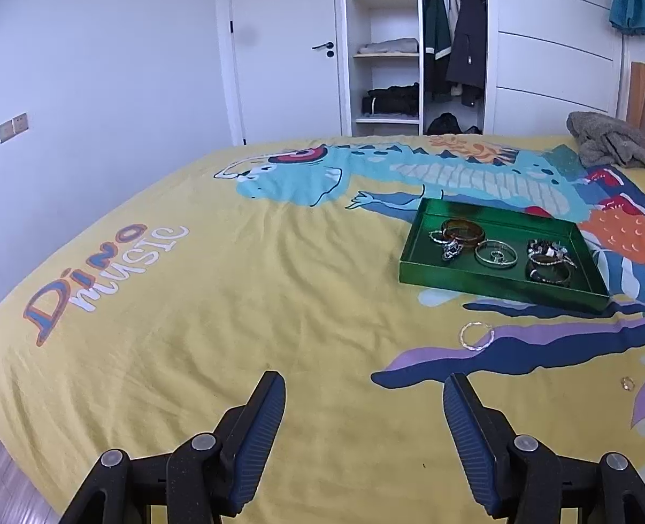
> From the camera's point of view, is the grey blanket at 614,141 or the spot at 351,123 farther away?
The spot at 351,123.
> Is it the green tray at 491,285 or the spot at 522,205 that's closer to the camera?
The green tray at 491,285.
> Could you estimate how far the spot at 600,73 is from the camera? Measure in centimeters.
Roughly 98.2 centimeters.
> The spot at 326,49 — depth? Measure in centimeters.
Roughly 193.6 centimeters.
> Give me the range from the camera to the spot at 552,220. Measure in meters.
Roughly 0.487 meters.
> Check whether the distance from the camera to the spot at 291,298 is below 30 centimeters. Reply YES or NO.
NO.
